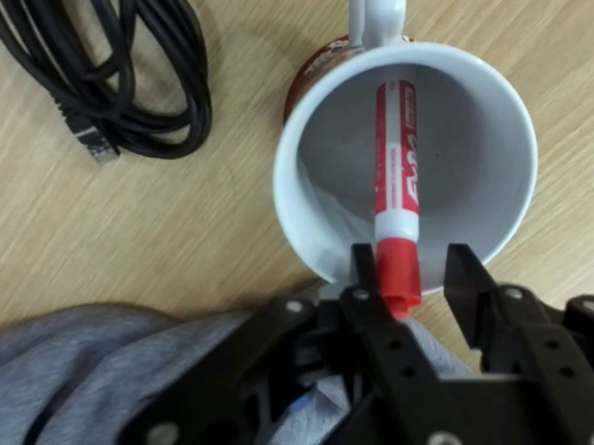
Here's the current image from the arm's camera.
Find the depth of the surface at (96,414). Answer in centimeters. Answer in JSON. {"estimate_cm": 25.1}
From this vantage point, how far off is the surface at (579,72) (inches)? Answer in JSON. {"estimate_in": 8.8}
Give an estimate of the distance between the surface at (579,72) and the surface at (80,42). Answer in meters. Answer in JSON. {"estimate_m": 0.243}
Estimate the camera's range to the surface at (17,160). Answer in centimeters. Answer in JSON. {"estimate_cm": 24.7}
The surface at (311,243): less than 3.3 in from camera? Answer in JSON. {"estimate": false}
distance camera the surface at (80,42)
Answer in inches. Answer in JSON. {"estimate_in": 8.4}
